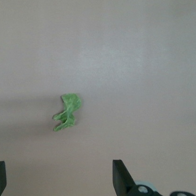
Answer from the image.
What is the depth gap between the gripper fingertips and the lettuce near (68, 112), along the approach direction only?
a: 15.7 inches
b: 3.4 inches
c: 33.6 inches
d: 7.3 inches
a
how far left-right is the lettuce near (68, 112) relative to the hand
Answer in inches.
Right by 0.2 inches
